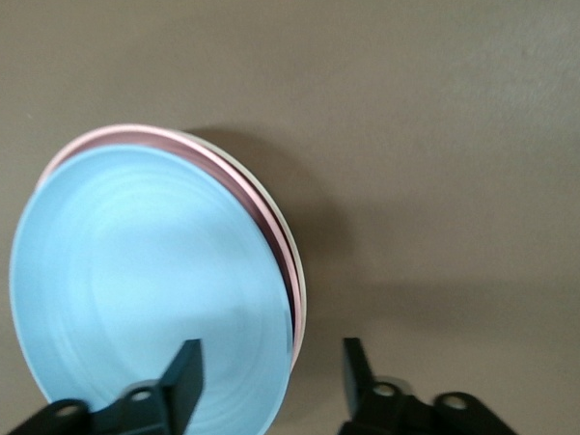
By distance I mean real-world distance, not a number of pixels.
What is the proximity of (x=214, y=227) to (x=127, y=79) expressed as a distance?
0.408 ft

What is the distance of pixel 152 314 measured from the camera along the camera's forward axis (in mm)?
237

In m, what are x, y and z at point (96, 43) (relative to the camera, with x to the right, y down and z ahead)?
(-0.131, -0.118, 0.254)

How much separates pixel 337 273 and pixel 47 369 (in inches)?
7.62

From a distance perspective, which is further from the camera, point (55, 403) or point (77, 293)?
point (77, 293)

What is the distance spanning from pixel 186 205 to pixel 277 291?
7.0 cm

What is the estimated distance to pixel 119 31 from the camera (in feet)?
0.809

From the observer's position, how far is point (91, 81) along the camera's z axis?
25.9 cm

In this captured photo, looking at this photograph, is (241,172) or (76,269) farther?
(76,269)

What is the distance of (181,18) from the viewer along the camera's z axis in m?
0.232

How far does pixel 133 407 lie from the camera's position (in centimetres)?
10.8

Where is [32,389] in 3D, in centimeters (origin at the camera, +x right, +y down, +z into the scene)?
(-22.0, 14.7, 31.9)

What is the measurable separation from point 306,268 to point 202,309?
67 mm

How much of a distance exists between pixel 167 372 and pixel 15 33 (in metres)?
0.282

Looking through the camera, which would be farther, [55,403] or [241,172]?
[241,172]

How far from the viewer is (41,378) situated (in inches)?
9.31

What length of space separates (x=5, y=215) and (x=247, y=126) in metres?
0.220

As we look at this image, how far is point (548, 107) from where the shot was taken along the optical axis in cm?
18.0

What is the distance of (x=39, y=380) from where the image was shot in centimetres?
23.6

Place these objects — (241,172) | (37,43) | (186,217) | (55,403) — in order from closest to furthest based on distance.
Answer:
(55,403) < (241,172) < (186,217) < (37,43)

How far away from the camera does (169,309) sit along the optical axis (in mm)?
233

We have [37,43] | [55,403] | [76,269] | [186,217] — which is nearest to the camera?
[55,403]

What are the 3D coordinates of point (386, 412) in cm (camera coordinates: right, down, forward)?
(2.7, 5.4, 10.1)
